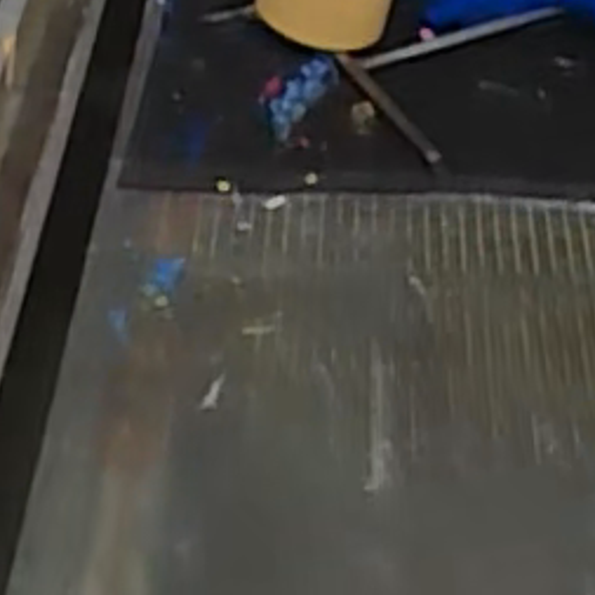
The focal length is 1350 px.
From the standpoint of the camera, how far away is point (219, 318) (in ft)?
2.361

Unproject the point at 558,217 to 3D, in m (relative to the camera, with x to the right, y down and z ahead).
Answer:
(0.150, -0.046, 0.780)

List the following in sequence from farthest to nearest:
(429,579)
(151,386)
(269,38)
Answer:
(269,38) > (151,386) > (429,579)

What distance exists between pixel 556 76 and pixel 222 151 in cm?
22.9

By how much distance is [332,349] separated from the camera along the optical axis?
69.2cm

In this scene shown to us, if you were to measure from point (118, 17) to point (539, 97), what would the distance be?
0.959 ft

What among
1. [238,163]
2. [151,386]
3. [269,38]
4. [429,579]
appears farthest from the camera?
[269,38]

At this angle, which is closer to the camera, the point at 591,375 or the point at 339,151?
the point at 591,375

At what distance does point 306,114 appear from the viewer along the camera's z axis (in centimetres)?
83.5

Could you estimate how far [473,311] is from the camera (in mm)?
720

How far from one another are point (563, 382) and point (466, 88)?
251 mm

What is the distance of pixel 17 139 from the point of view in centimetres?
80.3

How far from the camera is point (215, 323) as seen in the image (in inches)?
28.28

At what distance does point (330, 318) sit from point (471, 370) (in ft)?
0.251

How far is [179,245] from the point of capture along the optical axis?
0.747 m

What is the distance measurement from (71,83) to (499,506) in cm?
40.0

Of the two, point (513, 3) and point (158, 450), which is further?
point (513, 3)

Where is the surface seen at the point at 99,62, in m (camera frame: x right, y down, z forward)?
(-0.131, -0.156, 0.885)

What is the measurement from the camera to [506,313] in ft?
2.364

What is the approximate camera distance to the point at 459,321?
2.347 feet

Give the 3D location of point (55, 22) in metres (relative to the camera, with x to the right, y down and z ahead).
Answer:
(-0.162, -0.184, 0.887)

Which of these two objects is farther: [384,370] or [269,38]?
[269,38]

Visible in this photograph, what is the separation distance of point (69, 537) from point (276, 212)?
0.778 ft
